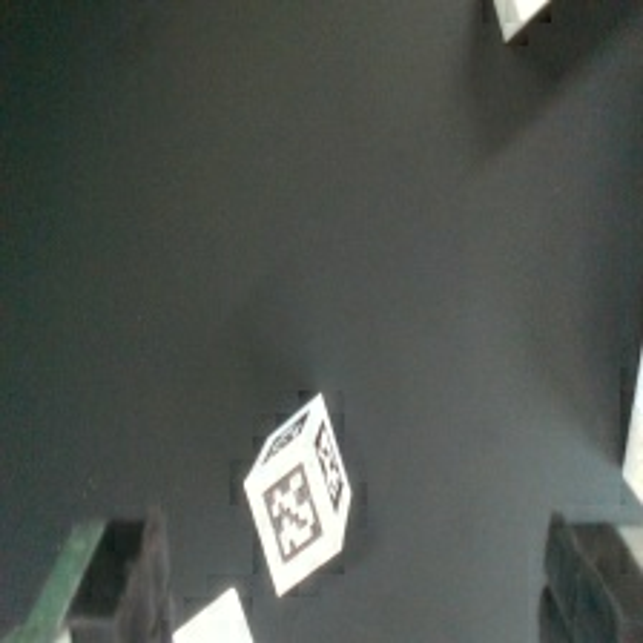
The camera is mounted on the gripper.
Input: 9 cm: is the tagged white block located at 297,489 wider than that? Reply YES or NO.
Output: NO.
